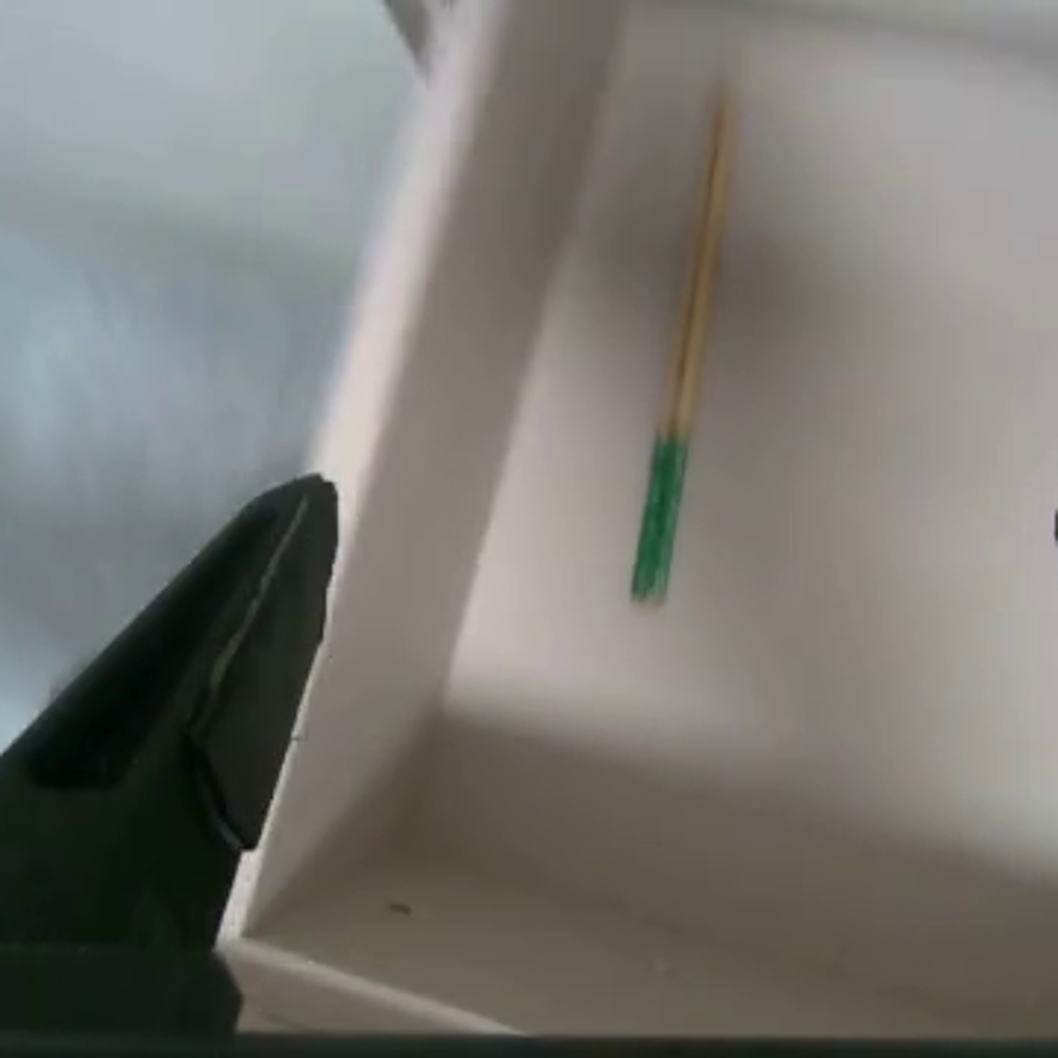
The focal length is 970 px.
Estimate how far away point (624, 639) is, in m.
0.417
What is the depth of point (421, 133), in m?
0.296
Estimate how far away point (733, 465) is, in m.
0.421
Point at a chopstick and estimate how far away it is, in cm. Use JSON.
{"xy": [692, 321], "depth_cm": 42.8}
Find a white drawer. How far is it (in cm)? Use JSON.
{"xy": [471, 501], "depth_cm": 39.8}
